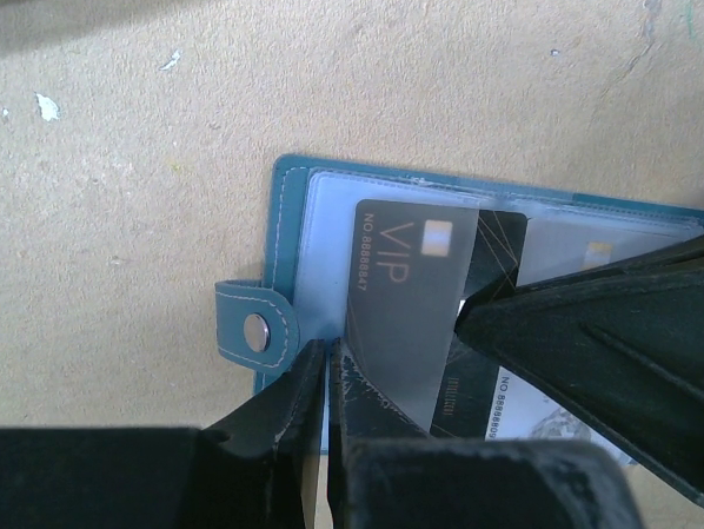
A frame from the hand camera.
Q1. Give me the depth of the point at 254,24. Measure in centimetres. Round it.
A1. 13 centimetres

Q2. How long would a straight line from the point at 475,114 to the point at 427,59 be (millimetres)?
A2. 23 millimetres

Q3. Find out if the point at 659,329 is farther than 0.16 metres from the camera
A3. no

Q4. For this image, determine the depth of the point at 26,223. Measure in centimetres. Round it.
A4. 13 centimetres

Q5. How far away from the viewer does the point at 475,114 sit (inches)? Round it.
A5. 6 inches

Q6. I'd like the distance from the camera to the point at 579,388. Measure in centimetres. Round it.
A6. 13 centimetres

